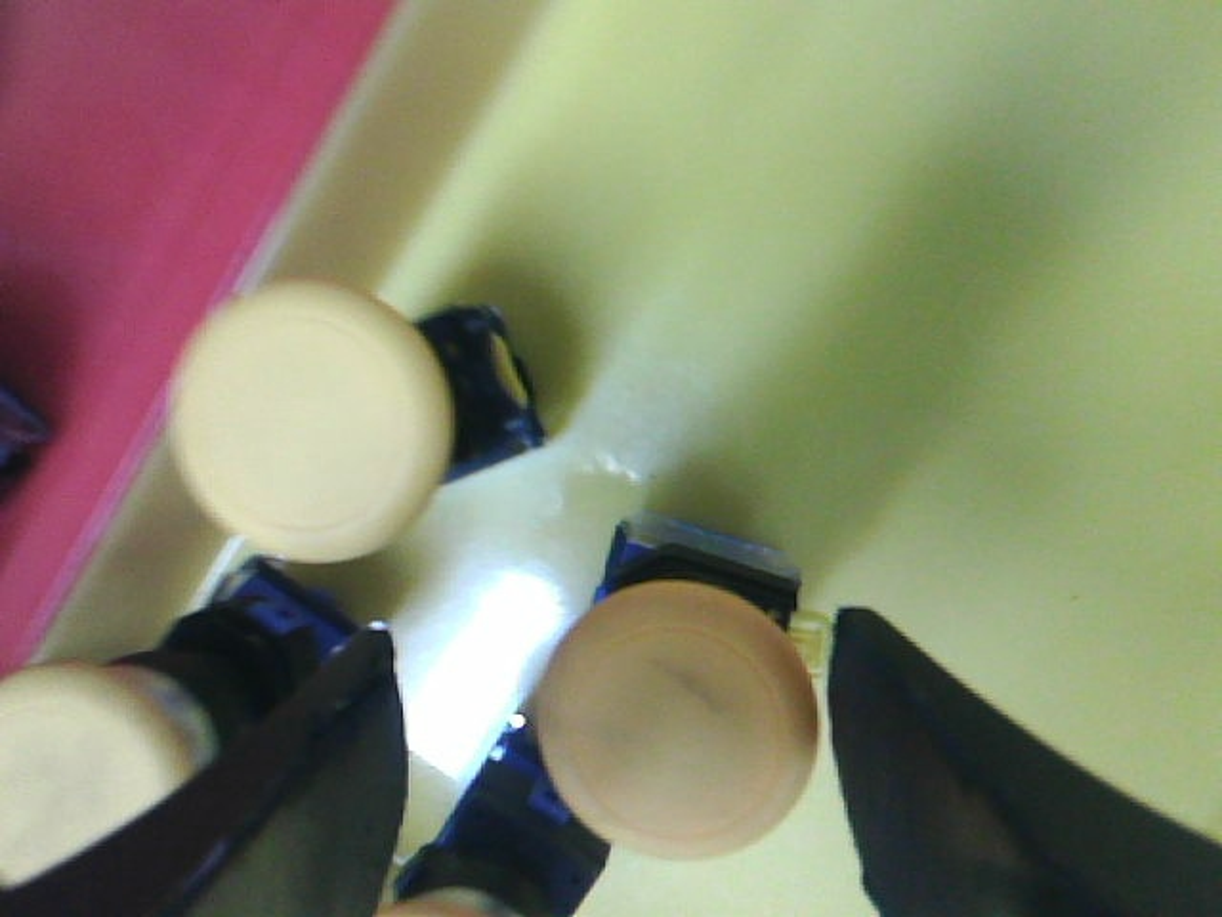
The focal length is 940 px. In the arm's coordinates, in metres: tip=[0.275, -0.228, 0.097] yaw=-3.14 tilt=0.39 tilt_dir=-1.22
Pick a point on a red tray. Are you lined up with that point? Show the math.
Red tray: pixel (163, 123)
Spot straight below the gripper: (635, 683)
Gap right in the picture ≈ -0.109 m
Gap up in the picture ≈ 0.102 m
Picture right, in the arm's axes = (cos(yaw), sin(yaw)) = (cos(-3.14), sin(-3.14)) = (-1.000, -0.002)
Picture up, in the arm's axes = (-sin(yaw), cos(yaw)) = (0.002, -1.000)
Move = gap right × picture right + gap up × picture up = -0.109 × (-1.000, -0.002) + 0.102 × (0.002, -1.000) = (0.109, -0.102) m
Goal = tip + move = (0.275, -0.228) + (0.109, -0.102) = (0.384, -0.330) m
Distance to move = √(0.109² + (-0.102)²) = 0.149 m
Lined up (within 0.02 m)? 0.149 ≥ 0.02, so no
